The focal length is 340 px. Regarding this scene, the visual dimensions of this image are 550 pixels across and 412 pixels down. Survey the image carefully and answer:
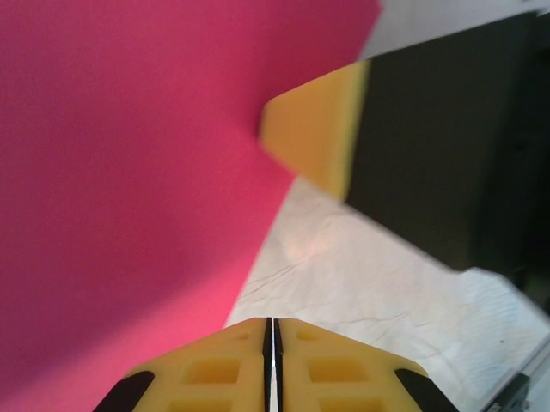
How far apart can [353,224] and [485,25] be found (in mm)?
95

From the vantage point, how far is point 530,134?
0.246ft

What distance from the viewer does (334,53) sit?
0.12 meters

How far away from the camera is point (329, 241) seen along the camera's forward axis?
0.15m

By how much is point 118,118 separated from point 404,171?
0.07 metres

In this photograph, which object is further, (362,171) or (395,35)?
(395,35)

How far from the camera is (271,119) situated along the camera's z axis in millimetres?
104

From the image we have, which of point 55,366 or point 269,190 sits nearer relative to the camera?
point 55,366

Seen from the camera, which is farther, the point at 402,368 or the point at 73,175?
the point at 73,175

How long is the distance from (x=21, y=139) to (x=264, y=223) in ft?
0.25

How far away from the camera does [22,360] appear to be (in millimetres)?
87

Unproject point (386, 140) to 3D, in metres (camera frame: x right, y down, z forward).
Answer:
(0.027, -0.016, 0.079)

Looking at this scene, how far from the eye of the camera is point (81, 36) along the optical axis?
0.08 meters

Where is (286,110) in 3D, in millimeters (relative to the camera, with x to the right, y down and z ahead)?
(5, -28, 97)

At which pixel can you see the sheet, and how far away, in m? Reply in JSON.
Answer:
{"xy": [129, 172], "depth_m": 0.092}

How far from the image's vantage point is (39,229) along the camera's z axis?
0.08 metres

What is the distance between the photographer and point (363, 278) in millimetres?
167

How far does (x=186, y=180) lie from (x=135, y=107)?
0.03 m
